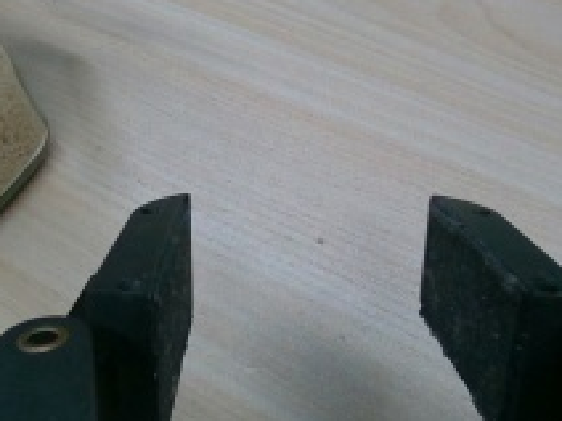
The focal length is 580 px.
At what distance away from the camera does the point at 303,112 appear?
16.9 cm

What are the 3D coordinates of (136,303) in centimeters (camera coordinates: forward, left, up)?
(6.9, 1.8, -1.1)

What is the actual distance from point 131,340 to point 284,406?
66 millimetres

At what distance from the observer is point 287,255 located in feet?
0.479

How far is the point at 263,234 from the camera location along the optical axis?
14.9 centimetres

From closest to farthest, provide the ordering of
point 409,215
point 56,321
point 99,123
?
point 56,321 < point 409,215 < point 99,123

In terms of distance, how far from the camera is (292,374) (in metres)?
0.131

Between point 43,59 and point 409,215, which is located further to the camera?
point 43,59

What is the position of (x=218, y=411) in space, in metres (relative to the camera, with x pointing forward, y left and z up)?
(0.127, 0.014, -0.044)

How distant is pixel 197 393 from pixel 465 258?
0.073 m

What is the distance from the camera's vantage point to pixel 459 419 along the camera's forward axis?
0.409ft

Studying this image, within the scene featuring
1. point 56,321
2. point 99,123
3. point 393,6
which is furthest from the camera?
point 393,6

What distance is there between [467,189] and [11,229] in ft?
0.401

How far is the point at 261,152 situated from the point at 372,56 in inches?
1.94

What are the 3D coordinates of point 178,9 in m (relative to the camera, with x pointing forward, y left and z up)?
(0.195, 0.035, 0.069)

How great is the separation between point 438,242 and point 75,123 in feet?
0.397

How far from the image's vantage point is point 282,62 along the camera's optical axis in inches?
7.08

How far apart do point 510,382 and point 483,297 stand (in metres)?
0.011

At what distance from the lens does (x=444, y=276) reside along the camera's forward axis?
9.1 centimetres

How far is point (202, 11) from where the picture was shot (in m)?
0.194

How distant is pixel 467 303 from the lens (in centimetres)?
8.4

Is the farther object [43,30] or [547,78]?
[43,30]

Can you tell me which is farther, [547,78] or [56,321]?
[547,78]
